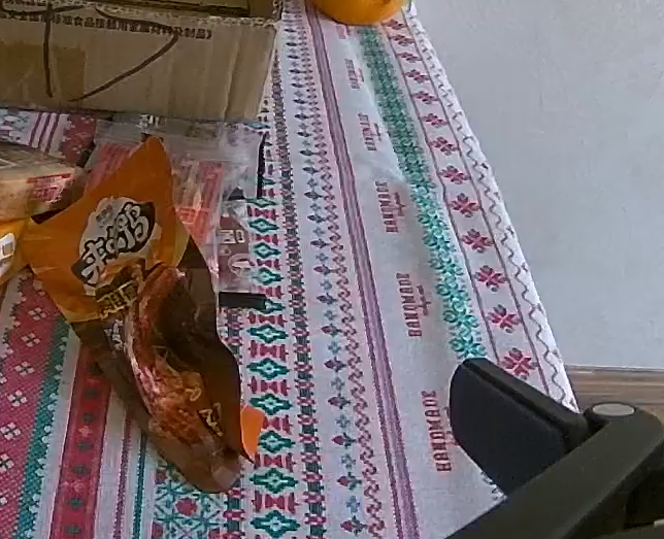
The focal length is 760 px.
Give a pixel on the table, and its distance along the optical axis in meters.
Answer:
(495,291), 0.383 meters

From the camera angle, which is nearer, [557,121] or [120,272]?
[120,272]

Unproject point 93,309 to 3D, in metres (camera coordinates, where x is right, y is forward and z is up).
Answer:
(-0.096, 0.301, -0.017)

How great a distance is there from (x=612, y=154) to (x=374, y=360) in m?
0.582

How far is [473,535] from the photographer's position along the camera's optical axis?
0.228ft

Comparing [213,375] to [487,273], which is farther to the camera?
[487,273]

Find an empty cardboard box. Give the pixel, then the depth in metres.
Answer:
(47, 11), 0.345 metres

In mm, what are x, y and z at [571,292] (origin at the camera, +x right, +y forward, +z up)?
(307, 950, -34)

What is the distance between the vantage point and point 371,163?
1.431ft

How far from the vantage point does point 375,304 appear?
1.163 feet

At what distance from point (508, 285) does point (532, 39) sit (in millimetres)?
399

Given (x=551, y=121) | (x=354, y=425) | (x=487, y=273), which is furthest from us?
(x=551, y=121)

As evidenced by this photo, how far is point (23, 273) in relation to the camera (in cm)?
31.0

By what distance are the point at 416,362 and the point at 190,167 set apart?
0.133m

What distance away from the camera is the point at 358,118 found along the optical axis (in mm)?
470

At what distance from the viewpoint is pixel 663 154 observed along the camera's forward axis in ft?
2.677

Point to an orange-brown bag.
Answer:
(151, 300)

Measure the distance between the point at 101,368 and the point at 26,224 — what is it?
71mm

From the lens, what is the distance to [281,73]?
0.492 m

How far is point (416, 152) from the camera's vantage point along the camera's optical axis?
18.04 inches
